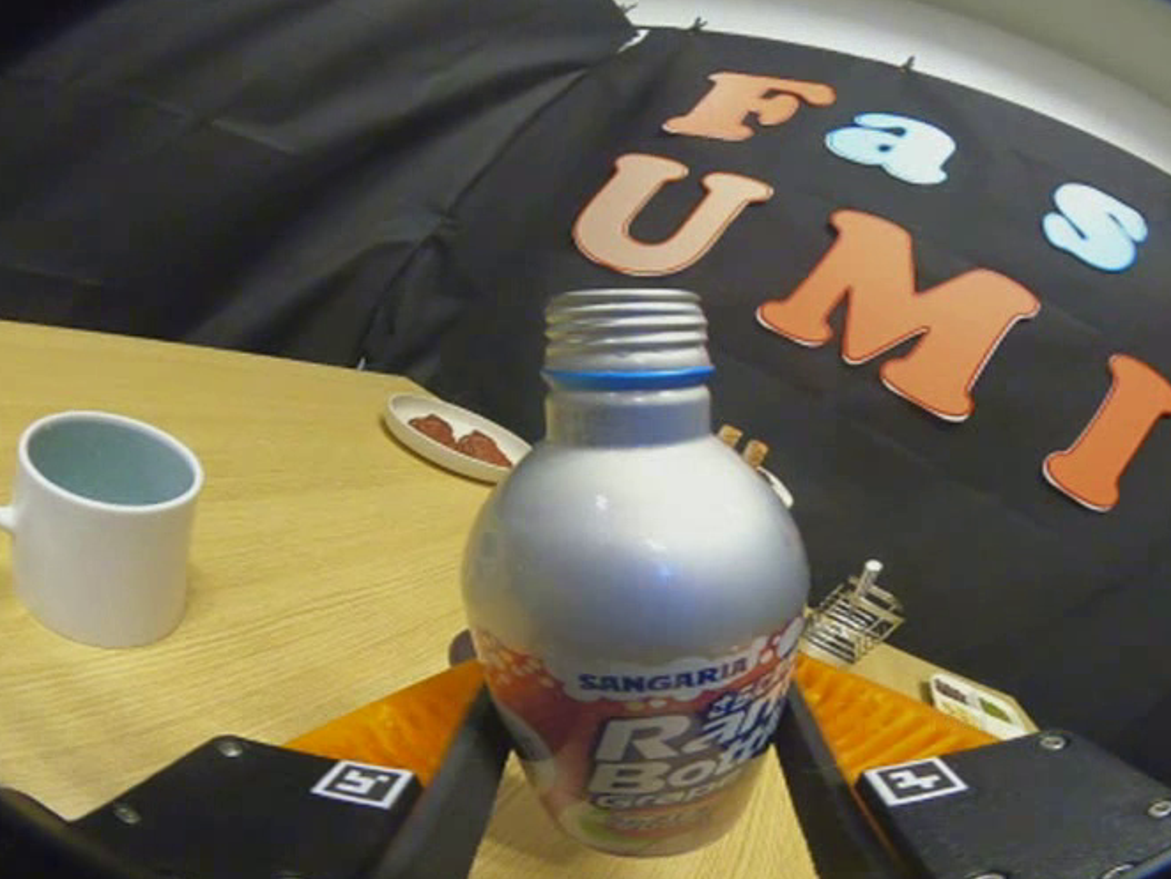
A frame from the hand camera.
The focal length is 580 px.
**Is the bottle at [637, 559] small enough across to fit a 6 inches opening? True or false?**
true

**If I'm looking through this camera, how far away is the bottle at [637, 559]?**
roughly 8.5 centimeters

